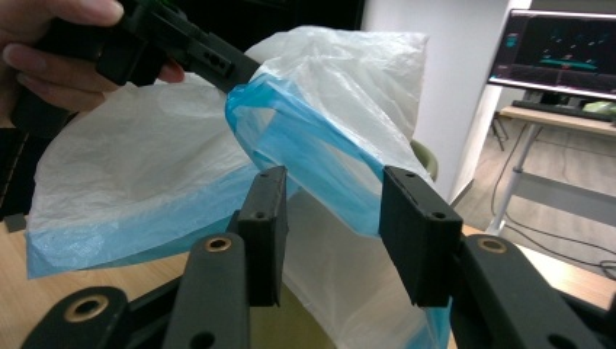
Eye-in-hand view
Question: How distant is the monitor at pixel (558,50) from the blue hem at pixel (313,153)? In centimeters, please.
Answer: 188.2cm

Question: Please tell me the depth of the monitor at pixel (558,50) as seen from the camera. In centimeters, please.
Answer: 148.6cm

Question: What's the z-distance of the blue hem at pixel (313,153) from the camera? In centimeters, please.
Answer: 14.4cm

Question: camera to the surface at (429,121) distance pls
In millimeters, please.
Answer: 1827mm

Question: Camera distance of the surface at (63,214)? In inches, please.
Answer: 6.9in

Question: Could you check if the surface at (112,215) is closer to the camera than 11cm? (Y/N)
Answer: N

